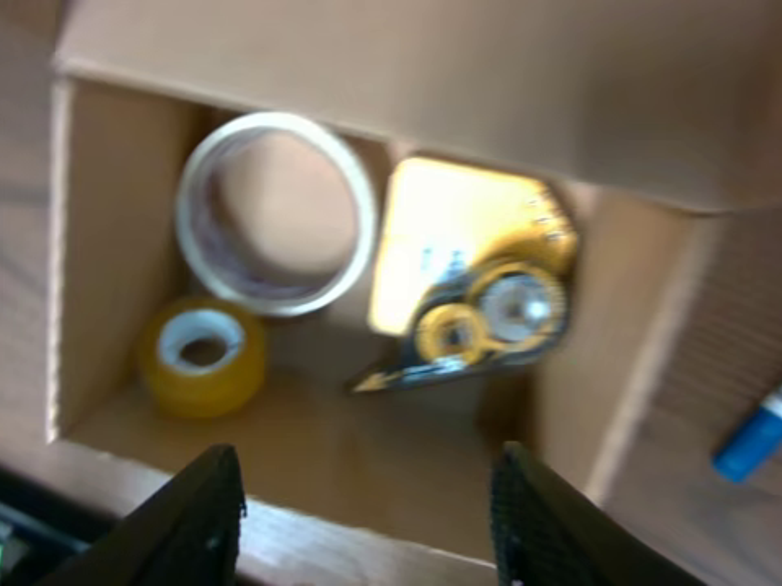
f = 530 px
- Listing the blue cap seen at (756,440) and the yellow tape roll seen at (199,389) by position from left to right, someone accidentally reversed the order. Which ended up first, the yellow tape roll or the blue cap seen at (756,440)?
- the blue cap
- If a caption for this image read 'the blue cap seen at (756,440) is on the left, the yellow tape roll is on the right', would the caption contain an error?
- yes
